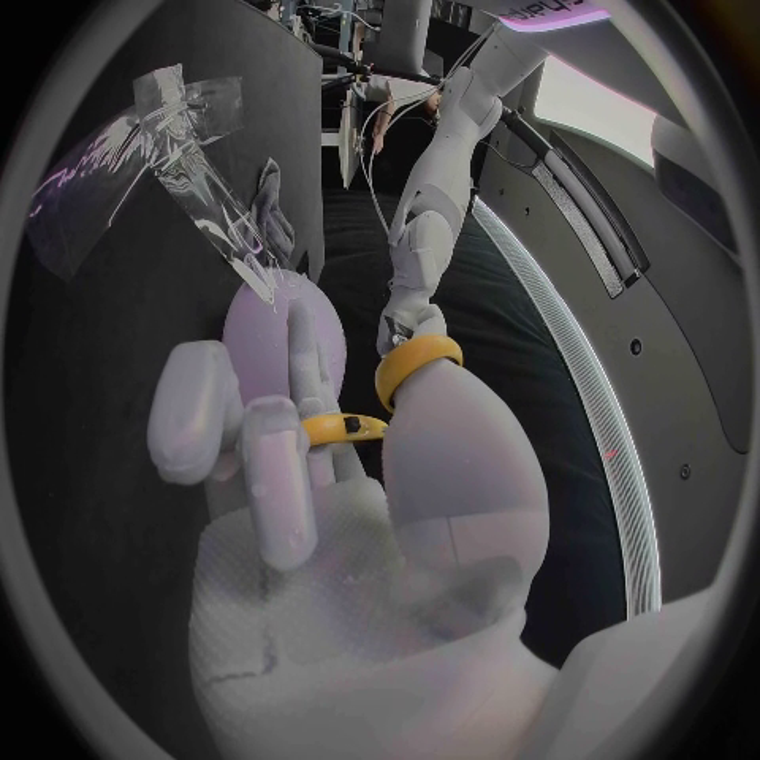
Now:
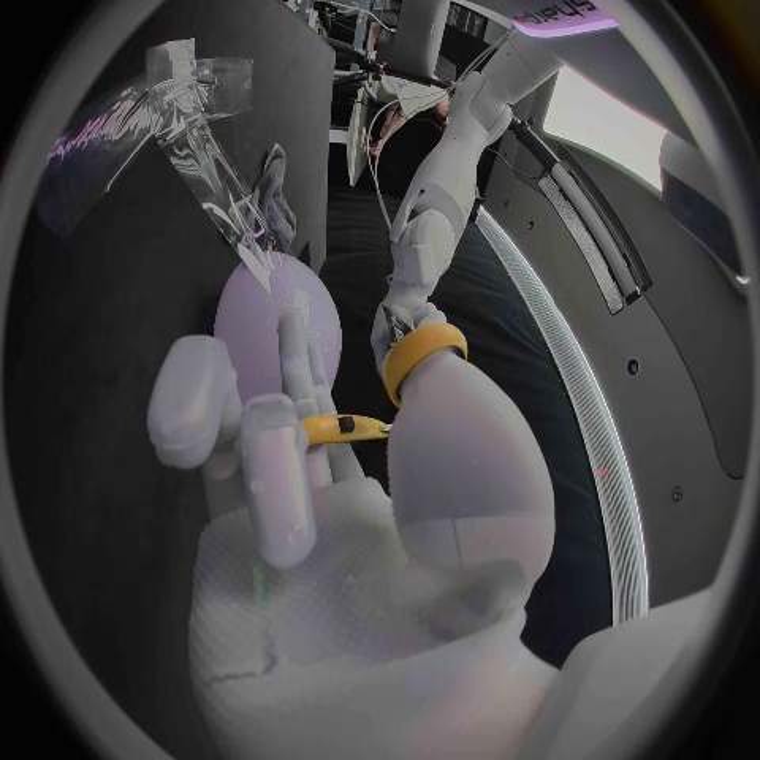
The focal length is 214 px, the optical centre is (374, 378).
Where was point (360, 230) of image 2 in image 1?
[356, 231]
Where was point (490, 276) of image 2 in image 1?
[488, 266]
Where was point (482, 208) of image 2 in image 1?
[477, 198]
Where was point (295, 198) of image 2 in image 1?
[291, 209]
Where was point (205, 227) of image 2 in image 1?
[205, 252]
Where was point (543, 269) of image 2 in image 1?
[542, 255]
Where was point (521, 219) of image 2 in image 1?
[517, 206]
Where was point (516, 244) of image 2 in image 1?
[513, 232]
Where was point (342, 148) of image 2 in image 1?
[334, 150]
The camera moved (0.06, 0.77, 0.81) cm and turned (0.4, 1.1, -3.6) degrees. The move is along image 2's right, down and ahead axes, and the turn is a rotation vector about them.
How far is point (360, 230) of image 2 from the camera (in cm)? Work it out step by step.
Same point in image 1: (356, 231)
Lens distortion: too large to triangulate
Estimated depth: about 162.8 cm
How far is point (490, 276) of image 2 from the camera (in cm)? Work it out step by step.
Same point in image 1: (488, 266)
Lens distortion: too large to triangulate
Estimated depth: about 168.8 cm
